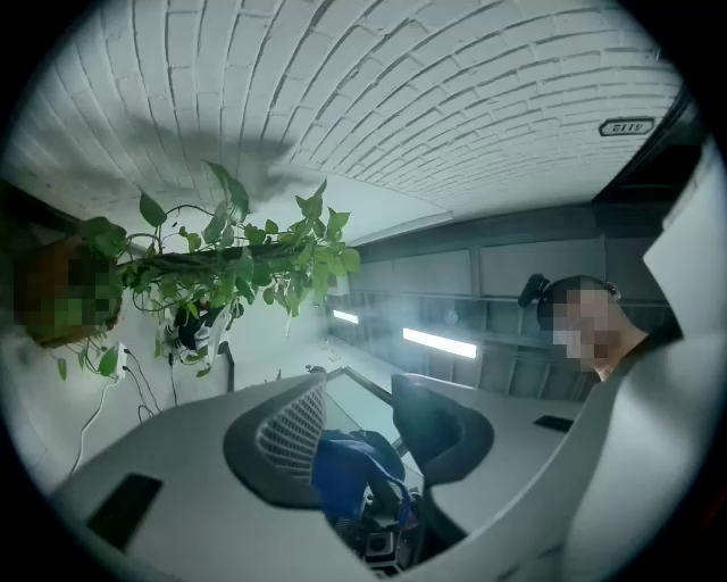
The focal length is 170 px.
Which lies at the greater depth: point (426, 150) or point (418, 258)? Point (418, 258)
From the camera, how far is point (347, 231) in metres? 2.03 m
Guess how far point (281, 207) is from the lens. Measure in metres. 0.99 m
Say which is nearer to the lens: point (358, 425) or point (458, 287). Point (458, 287)
how far apart point (426, 150) and point (347, 231)
Measure in metres. 1.52 m
Depth reading at point (368, 256) in metres? 3.47 m
